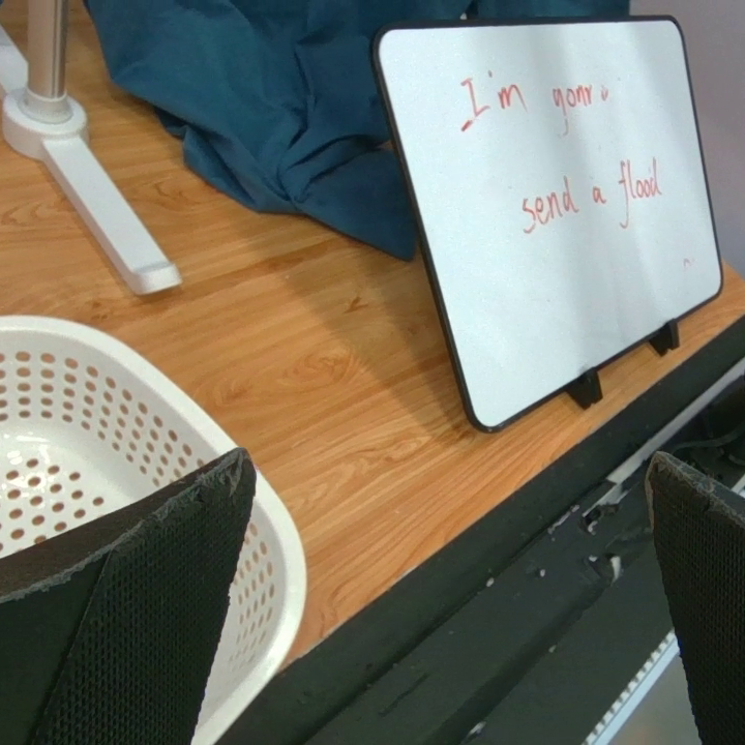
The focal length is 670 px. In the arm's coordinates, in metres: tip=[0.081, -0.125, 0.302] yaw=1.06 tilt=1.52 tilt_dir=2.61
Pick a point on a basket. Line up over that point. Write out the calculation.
Basket: at (3, 427)
Spot straight below the gripper: (275, 676)
Gap right in the image ≈ -0.169 m
Gap up in the image ≈ 0.132 m
Image right, in the arm's axes = (cos(yaw), sin(yaw)) = (cos(1.06), sin(1.06)) = (0.489, 0.872)
Image up, in the arm's axes = (-sin(yaw), cos(yaw)) = (-0.872, 0.489)
Move = gap right * image right + gap up * image up = -0.169 * (0.489, 0.872) + 0.132 * (-0.872, 0.489) = (-0.198, -0.083) m
Target = tip + move = (0.081, -0.125) + (-0.198, -0.083) = (-0.117, -0.208) m
Distance to move = sqrt((-0.198)^2 + (-0.083)^2) = 0.215 m
Lined up before the move (within 0.02 m)? 0.215 >= 0.02, so no
